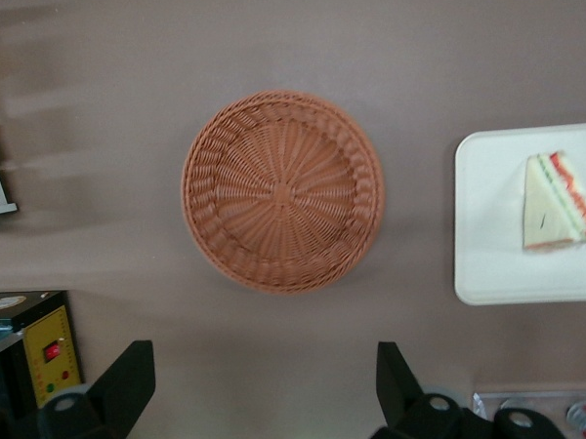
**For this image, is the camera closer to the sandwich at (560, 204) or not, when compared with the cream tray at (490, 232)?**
Yes.

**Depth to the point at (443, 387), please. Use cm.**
63.3 cm.

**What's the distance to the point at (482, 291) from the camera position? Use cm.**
Somewhere near 59.6 cm.

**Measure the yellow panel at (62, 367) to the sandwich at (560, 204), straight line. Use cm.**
That's roughly 80.7 cm.

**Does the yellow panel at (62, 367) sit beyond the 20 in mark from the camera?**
Yes.

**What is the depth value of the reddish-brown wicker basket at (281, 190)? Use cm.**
I'd say 58.2 cm.

